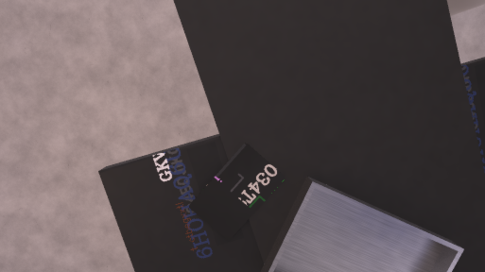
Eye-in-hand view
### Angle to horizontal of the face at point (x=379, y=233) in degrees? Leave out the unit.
0

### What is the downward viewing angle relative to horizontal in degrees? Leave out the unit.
83

